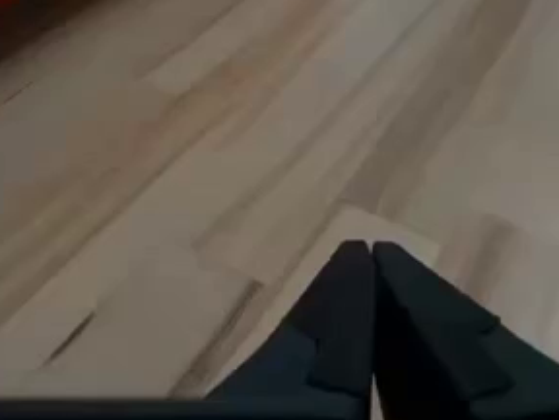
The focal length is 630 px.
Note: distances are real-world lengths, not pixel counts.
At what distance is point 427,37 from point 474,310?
0.29 m

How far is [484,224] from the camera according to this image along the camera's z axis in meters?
0.25

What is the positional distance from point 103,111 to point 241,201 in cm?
8.1

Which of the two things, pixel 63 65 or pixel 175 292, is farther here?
pixel 63 65

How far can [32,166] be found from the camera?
0.26 m

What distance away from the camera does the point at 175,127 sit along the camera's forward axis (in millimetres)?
276

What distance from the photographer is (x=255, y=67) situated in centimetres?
31.0

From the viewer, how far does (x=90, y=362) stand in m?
0.20

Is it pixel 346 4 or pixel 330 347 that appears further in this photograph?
pixel 346 4

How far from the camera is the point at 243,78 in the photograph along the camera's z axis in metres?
0.30

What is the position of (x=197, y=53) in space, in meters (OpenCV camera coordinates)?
(-0.041, -0.079, 0.315)

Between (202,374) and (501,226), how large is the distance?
0.420ft

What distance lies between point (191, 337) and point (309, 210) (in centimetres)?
6.9

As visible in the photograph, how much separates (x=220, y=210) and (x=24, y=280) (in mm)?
72

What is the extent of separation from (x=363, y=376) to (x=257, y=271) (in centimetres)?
16.4

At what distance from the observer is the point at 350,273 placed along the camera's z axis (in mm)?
92

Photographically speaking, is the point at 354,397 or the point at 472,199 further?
the point at 472,199

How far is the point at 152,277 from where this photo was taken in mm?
223

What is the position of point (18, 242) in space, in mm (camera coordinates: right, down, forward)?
(-93, 11, 231)

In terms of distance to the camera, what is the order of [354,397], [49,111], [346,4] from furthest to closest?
[346,4] > [49,111] > [354,397]

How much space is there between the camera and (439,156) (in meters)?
0.27

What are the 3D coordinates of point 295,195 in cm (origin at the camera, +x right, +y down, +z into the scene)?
(0.7, -0.6, 25.2)

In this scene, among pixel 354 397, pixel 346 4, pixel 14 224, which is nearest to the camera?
pixel 354 397
